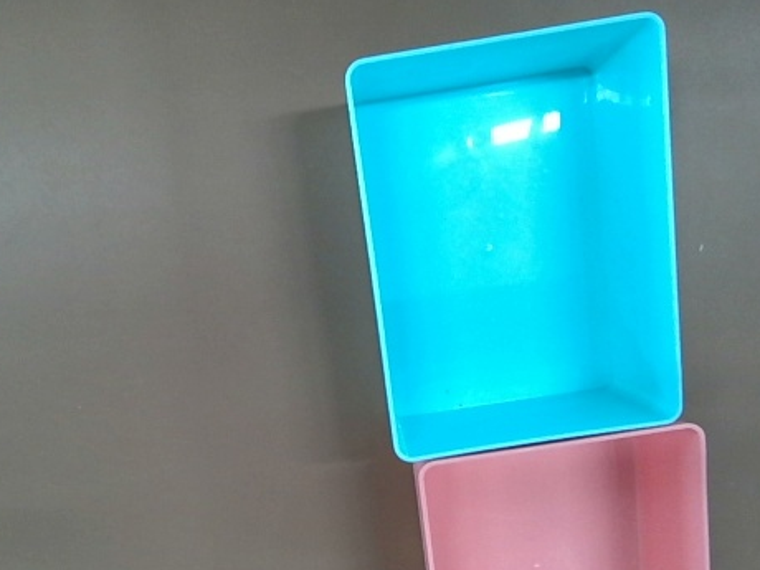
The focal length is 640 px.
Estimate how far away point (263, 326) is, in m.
0.617
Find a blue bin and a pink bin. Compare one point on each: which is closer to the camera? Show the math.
Blue bin: pixel (514, 152), depth ≈ 58.8 cm
Pink bin: pixel (577, 537), depth ≈ 65.2 cm
Depths: 58.8 < 65.2
Closer: blue bin
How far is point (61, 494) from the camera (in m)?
0.649
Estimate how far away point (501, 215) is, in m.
0.598
